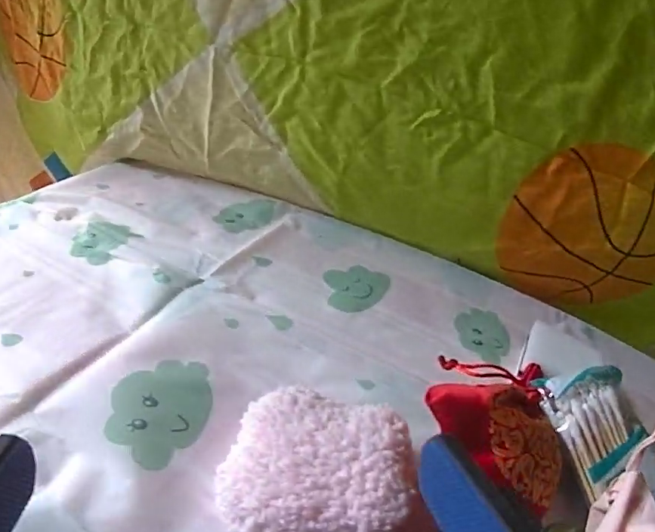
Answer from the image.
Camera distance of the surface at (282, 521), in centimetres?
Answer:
Approximately 13.4 centimetres.
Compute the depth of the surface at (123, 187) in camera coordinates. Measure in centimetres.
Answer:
Approximately 39.6 centimetres.
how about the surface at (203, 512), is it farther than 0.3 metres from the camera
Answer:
No.
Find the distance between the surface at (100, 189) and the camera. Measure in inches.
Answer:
Approximately 15.0 inches.
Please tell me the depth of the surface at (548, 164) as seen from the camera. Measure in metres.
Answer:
Approximately 0.295 metres.
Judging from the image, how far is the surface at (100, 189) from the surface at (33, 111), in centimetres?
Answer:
Approximately 18.4 centimetres.
